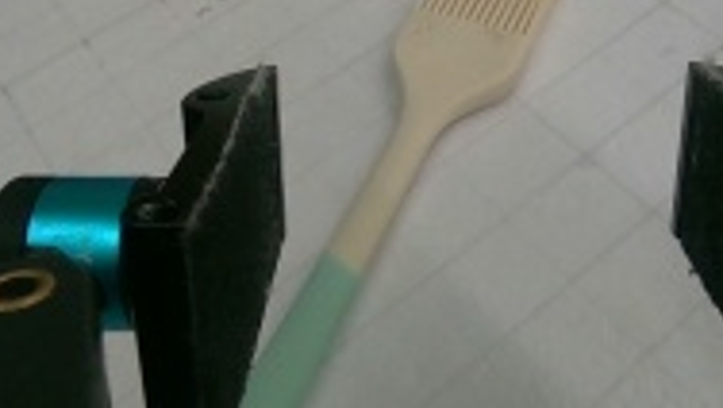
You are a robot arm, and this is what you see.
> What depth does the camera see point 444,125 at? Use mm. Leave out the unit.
186
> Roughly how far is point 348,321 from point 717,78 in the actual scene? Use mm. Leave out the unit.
94
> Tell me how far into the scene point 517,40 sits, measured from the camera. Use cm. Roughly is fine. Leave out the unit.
19
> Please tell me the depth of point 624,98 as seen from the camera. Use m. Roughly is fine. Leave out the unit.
0.19
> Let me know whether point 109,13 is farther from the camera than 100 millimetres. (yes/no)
yes
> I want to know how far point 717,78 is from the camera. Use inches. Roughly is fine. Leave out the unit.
4
